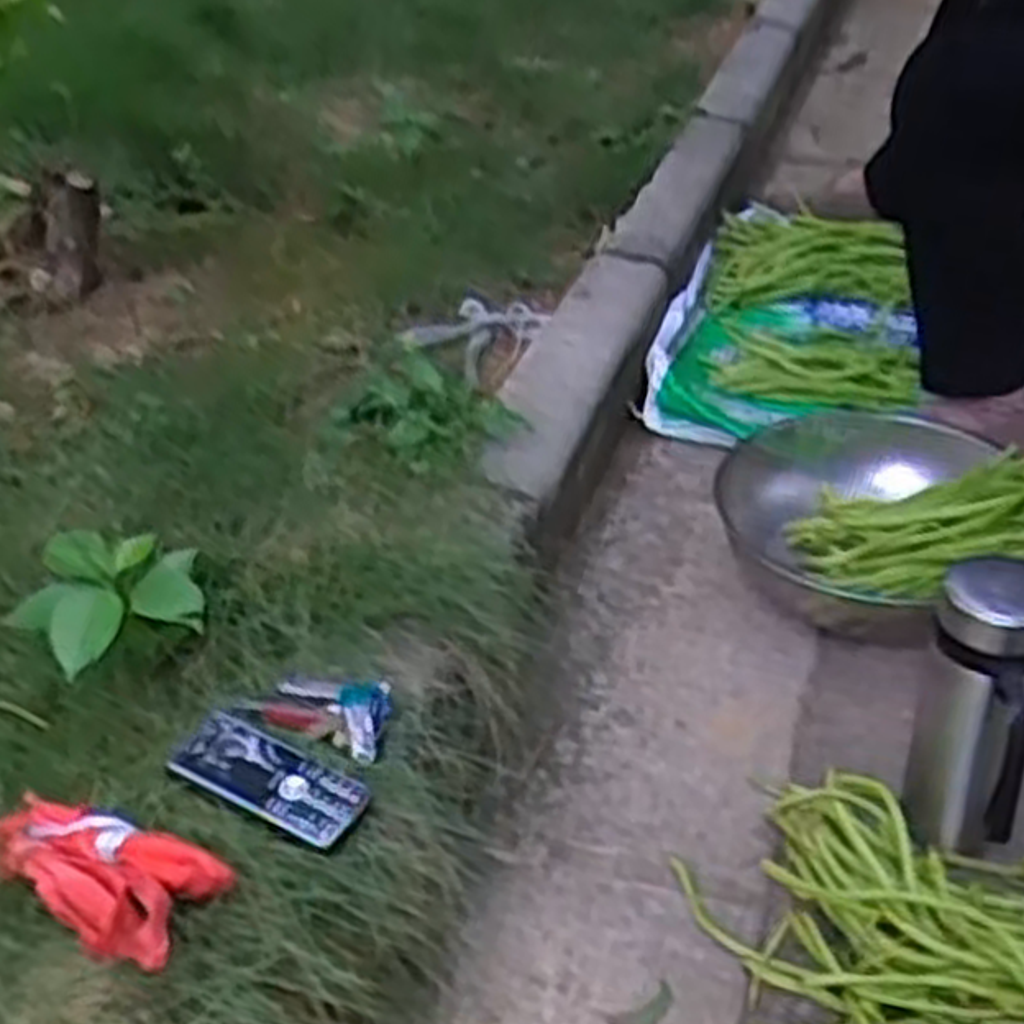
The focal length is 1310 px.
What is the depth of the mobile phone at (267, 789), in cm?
85.9
